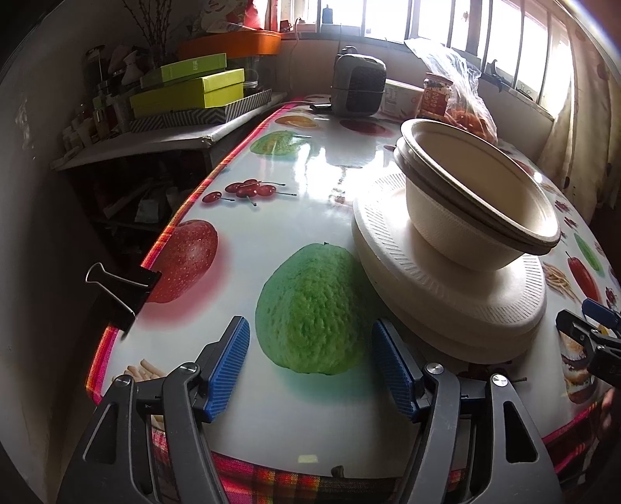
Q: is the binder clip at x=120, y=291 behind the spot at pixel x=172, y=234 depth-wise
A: No
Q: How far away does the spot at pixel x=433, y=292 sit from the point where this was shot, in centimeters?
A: 10.7 centimeters
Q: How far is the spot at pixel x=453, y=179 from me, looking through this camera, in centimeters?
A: 9.0 centimeters
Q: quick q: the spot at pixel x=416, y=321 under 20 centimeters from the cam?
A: Yes
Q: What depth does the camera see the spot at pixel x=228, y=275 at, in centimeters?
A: 14.8 centimeters
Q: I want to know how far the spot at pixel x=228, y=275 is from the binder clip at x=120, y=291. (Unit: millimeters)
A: 87 millimeters
